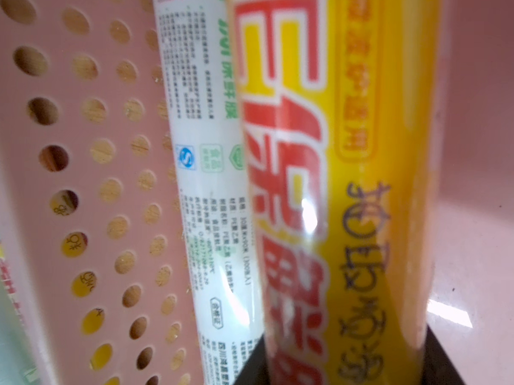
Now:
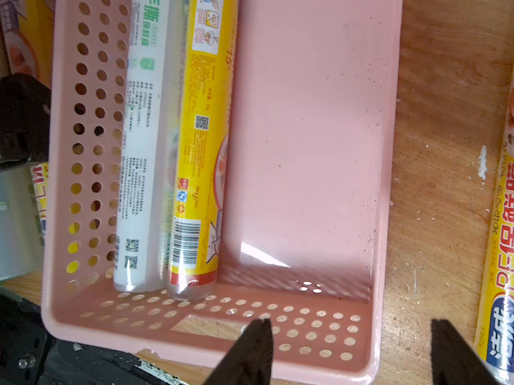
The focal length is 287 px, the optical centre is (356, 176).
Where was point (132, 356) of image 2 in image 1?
out of view
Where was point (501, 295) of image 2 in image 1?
out of view
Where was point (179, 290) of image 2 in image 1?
out of view
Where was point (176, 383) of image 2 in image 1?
out of view
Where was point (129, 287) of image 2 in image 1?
out of view
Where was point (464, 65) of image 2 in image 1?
out of view
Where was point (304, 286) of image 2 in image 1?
out of view
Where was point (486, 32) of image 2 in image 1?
out of view
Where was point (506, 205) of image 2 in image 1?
out of view
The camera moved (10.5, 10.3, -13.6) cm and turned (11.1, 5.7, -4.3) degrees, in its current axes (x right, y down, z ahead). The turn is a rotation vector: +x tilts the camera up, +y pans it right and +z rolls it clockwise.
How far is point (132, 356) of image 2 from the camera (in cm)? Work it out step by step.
In image 1: out of view, so can't triangulate
Estimated depth ≈ 30.2 cm
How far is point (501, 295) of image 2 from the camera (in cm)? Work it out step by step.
In image 1: out of view, so can't triangulate
Estimated depth ≈ 22.0 cm
